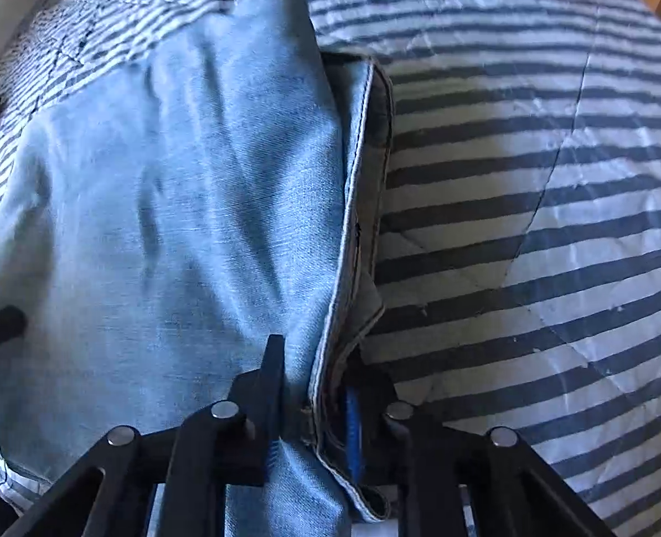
Prompt: Which would the camera see as farther away: the point at x=246, y=464 or the point at x=139, y=216?
Response: point at x=139, y=216

Prompt: How far does the camera sit from the point at x=390, y=334? Answer in cm. Digits only.
Response: 16

Prompt: Please tell me the depth of the point at x=161, y=337 as seen from the camera. Answer in cm. Digits only.
Response: 16

Prompt: How far are the point at x=390, y=334 and the point at x=516, y=73 from each other? Answer in cm. Digits only.
Response: 18

Prompt: Depth to the point at x=525, y=205, please. Answer in cm. Digits only.
Response: 16

